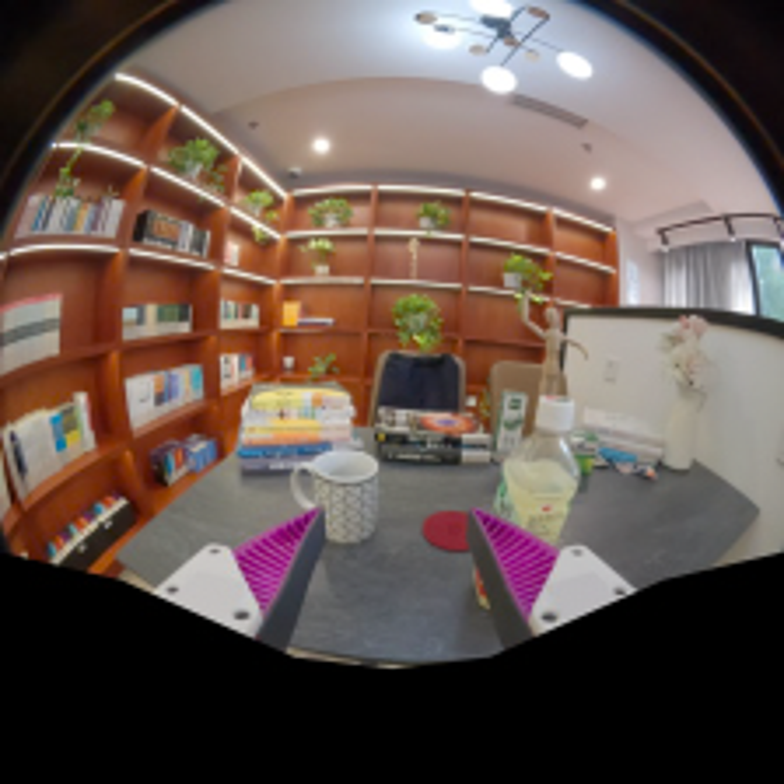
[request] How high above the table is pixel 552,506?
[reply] Its height is 5.4 in.
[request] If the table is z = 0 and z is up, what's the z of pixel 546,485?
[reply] Its height is 6.1 in.
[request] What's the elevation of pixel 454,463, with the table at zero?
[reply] It's 0.0 in up.
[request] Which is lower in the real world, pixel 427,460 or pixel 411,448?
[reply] It's pixel 427,460.
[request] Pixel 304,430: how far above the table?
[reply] Its height is 2.4 in.
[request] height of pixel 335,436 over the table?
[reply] It's 1.9 in up.
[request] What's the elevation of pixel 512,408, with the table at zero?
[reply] It's 3.9 in up.
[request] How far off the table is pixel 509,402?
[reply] It's 4.4 in up.
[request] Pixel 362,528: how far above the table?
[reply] It's 0.9 in up.
